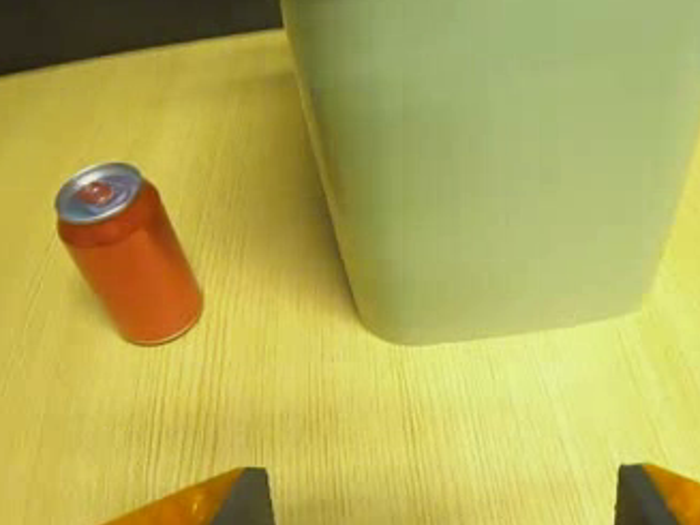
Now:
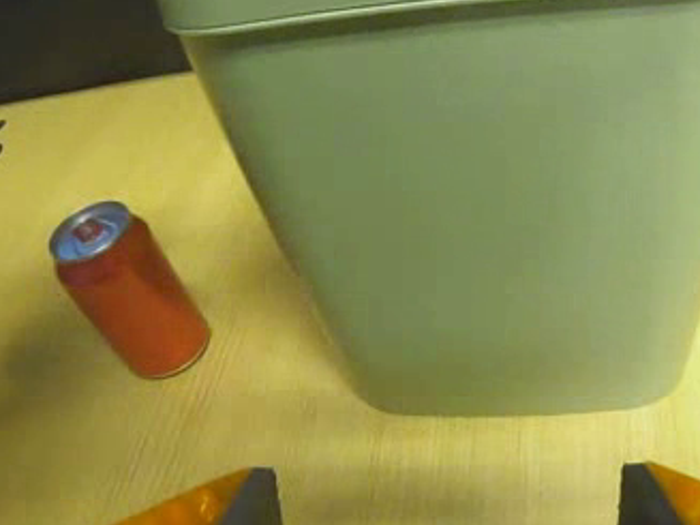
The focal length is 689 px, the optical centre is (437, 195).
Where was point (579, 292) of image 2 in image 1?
[595, 207]
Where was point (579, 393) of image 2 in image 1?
[578, 309]
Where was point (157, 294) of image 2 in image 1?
[162, 257]
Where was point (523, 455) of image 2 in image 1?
[536, 367]
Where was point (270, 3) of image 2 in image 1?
out of view
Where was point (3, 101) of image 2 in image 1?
out of view
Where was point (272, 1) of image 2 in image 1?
out of view
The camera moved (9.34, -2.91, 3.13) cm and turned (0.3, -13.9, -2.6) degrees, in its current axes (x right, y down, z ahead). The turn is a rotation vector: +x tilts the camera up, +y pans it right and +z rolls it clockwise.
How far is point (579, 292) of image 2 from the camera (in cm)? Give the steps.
Same point in image 1: (595, 207)
Lens distortion: too large to triangulate
Depth by eye ~ 26.0 cm
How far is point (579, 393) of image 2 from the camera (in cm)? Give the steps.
Same point in image 1: (578, 309)
Lens distortion: too large to triangulate
Depth by eye ~ 31.0 cm
